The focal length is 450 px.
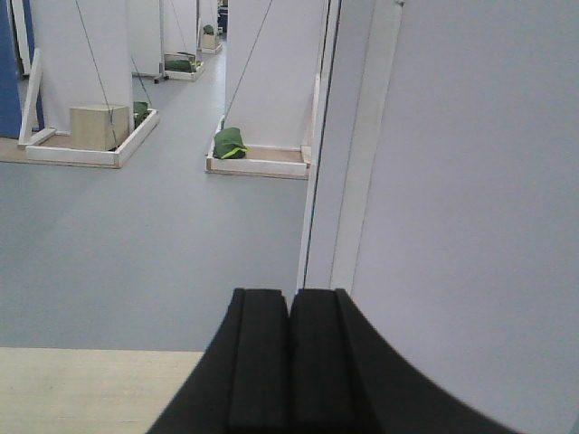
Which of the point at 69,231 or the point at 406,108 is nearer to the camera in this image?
the point at 406,108

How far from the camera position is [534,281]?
1.857 feet

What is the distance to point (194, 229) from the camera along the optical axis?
214.8cm

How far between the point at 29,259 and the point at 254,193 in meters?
1.193

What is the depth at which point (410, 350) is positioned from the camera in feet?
1.967

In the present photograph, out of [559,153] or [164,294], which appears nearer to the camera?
[559,153]

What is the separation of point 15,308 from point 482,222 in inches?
60.75

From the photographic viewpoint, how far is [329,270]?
1.814 ft

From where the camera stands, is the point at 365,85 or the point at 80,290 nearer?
the point at 365,85

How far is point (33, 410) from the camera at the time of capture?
114.9cm

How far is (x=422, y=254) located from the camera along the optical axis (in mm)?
545

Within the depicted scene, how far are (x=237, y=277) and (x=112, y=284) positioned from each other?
46.6cm

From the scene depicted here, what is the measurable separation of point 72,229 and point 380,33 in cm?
194.3

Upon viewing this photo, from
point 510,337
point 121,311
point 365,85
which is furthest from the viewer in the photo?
point 121,311

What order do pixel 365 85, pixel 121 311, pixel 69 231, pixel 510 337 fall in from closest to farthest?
pixel 365 85 < pixel 510 337 < pixel 121 311 < pixel 69 231

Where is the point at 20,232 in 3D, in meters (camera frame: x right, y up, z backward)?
(-1.165, -0.129, -1.985)

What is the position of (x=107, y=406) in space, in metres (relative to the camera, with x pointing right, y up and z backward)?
(-0.467, -0.526, -1.179)

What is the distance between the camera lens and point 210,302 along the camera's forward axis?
1.643 meters

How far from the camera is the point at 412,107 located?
47.5 centimetres

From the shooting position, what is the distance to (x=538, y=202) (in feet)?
1.719

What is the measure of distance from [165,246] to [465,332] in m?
1.591

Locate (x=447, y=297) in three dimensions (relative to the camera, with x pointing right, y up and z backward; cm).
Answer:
(19.9, -11.8, -56.9)

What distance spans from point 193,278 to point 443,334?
4.347 ft
